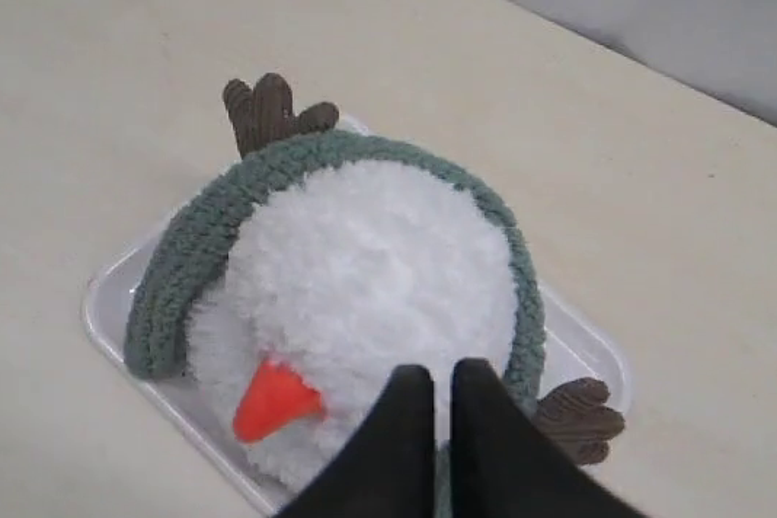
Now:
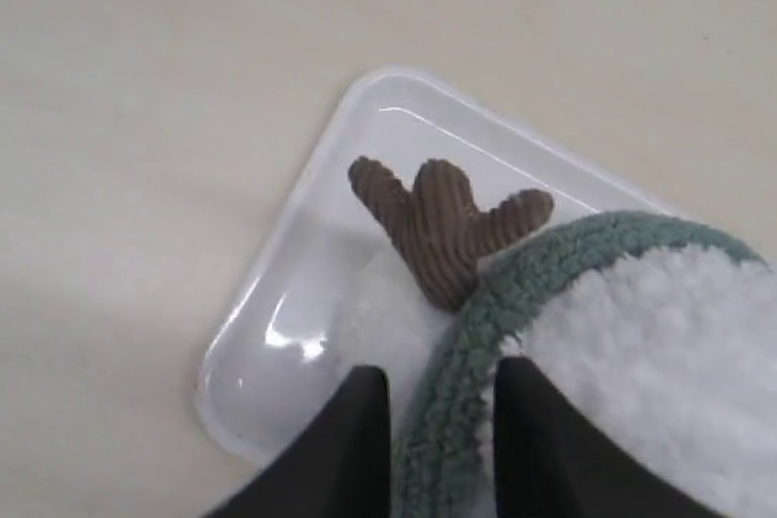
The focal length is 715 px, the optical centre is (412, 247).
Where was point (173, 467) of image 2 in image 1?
[78, 424]
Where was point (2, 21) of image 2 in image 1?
[41, 68]
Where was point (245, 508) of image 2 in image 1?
on the gripper
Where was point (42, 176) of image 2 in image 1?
[38, 179]
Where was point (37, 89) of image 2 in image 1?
[53, 117]
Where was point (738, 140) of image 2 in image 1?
[631, 236]
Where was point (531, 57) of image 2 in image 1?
[456, 147]
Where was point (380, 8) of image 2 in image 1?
[336, 95]
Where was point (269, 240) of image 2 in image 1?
hidden
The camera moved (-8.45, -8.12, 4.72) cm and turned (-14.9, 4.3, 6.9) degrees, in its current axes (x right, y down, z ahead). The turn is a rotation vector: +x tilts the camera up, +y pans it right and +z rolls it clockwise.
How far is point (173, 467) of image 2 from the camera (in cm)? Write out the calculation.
Same point in image 1: (78, 424)
Lens distortion: small
Corrected for the turn = (78, 424) rotated by (14.9, -4.3, -6.9) degrees = (37, 280)
Shift in y = 280 - 467 = -187 px
Pixels from centre = 280 - 247 = 33 px
Depth = (focal length * move down - pixels from centre * move ahead) / shift = (715 * (-8.12) - 33 * 4.72) / (-187) = (-5805.8 - 155.76) / (-187) = -5961.56 / (-187) = 31.9 cm
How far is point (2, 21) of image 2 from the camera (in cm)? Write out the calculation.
Same point in image 1: (41, 68)
Lens distortion: small
Corrected for the turn = (41, 68) rotated by (14.9, -4.3, -6.9) degrees = (-107, -103)
Shift in y = -103 - 21 = -124 px
Pixels from centre = -103 - 247 = -350 px
Depth = (focal length * move down - pixels from centre * move ahead) / shift = (715 * (-8.12) - (-350) * 4.72) / (-124) = (-5805.8 - (-1652)) / (-124) = -4153.8 / (-124) = 33.5 cm
